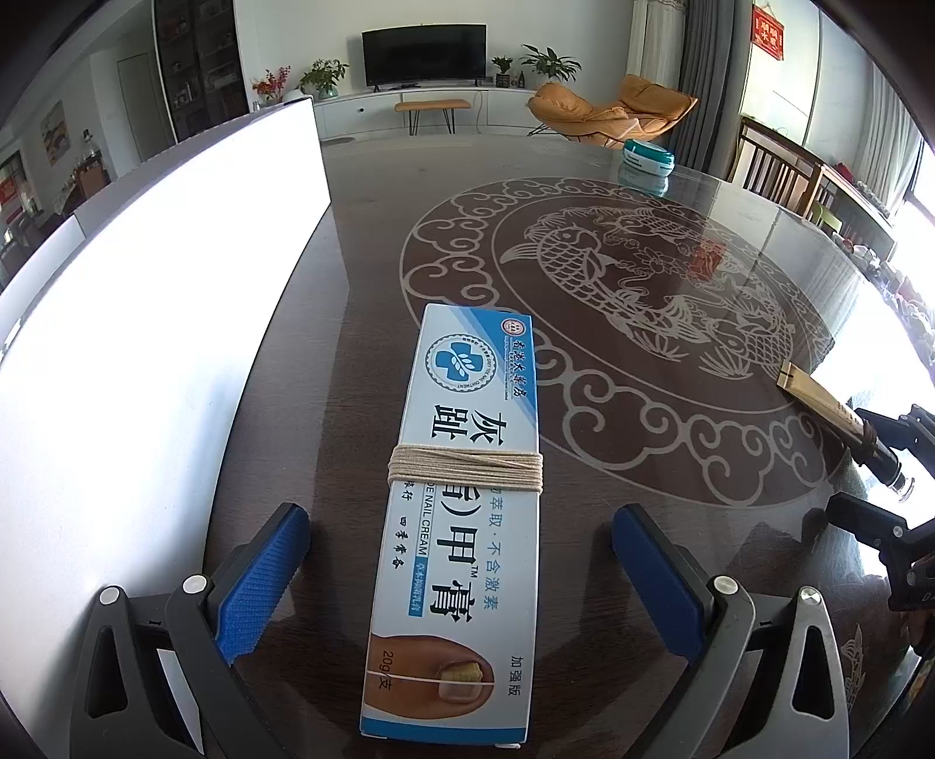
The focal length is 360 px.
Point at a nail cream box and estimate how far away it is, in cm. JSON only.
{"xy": [462, 520], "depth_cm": 7.5}
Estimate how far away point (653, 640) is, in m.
0.081
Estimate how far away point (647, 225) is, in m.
0.231
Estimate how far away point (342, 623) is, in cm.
8.3
